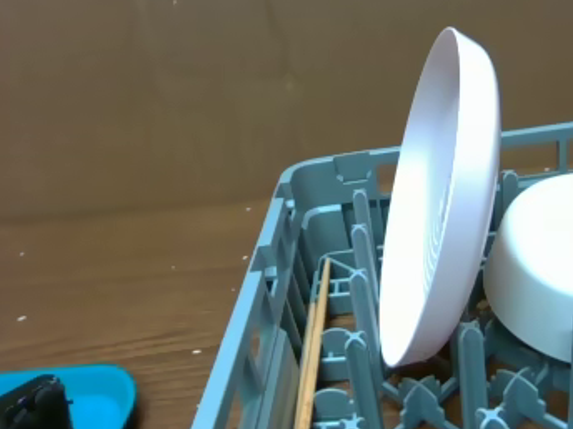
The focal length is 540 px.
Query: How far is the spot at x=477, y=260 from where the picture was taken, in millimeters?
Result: 214 millimeters
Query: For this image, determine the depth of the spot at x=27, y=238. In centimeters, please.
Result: 70.5 centimeters
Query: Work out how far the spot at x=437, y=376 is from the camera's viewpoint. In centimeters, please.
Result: 33.2 centimeters
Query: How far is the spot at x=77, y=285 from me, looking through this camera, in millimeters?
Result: 562 millimeters
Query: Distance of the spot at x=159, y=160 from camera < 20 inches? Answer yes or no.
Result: No
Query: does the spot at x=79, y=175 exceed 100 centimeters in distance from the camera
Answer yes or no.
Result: No
